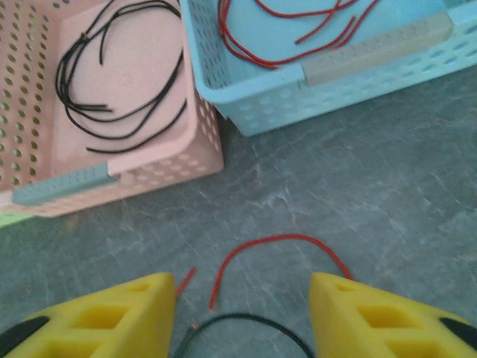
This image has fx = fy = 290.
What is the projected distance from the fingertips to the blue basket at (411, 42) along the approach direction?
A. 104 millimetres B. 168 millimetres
A.
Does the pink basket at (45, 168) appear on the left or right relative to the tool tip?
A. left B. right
A.
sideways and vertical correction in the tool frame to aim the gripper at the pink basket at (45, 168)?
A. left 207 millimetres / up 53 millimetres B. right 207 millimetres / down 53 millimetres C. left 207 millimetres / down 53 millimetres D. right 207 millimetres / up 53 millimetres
C.
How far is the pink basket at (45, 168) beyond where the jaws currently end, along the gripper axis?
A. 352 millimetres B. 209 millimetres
B.
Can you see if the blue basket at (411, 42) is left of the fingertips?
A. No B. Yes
A.
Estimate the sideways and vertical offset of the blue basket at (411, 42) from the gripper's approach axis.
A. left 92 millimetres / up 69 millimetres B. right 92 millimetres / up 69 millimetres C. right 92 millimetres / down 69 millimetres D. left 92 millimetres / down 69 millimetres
B.
